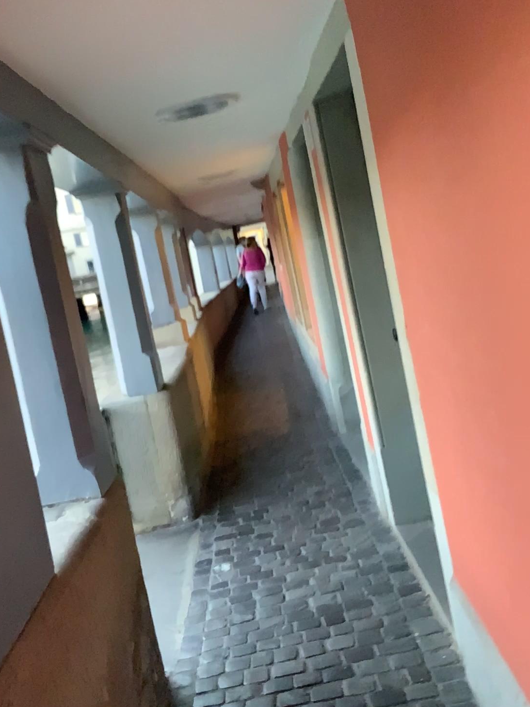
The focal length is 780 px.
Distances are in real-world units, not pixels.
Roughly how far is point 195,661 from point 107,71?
203 centimetres

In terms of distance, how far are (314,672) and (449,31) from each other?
2.04 meters

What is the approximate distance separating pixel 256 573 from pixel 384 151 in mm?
2154

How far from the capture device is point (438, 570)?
307 cm

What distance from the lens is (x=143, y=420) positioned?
4.25 metres

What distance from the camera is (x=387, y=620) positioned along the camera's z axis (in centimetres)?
282

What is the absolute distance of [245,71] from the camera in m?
2.83

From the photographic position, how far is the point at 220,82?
2929 millimetres

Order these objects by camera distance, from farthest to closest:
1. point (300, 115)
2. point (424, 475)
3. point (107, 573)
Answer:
point (300, 115) → point (424, 475) → point (107, 573)

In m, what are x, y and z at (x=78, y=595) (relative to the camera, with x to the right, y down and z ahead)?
(-0.47, 0.61, 1.96)

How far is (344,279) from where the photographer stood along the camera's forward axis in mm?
3586

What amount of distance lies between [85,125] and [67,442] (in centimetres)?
142

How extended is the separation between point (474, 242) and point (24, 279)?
4.82 feet

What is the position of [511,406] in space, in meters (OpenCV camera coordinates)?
(0.43, 0.09, 1.38)

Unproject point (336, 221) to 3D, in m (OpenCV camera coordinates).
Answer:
(0.33, -0.61, 3.56)

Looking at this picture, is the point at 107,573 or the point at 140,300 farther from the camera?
the point at 140,300

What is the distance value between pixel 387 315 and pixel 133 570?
1533mm

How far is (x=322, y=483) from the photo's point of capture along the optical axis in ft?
14.4

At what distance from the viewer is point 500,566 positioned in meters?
1.69

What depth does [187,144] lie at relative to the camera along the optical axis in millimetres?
4318

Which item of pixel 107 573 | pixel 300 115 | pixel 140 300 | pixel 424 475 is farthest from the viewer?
pixel 140 300

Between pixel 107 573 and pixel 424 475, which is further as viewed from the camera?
pixel 424 475

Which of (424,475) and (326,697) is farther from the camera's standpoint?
(424,475)
